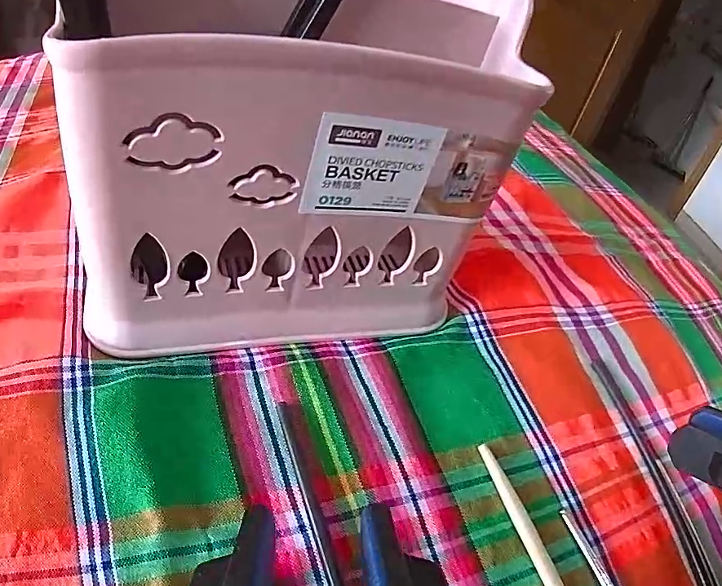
Input: More than 0.2 meters between the camera and the point at (527, 162)?
Output: yes
Input: Tell me the distance from the viewpoint to the point at (156, 24). (in meters) Leave out the unit.
Output: 0.131
Input: Could you check which is nearer to the camera, the point at (688, 87) or the point at (39, 425)?
Output: point at (39, 425)
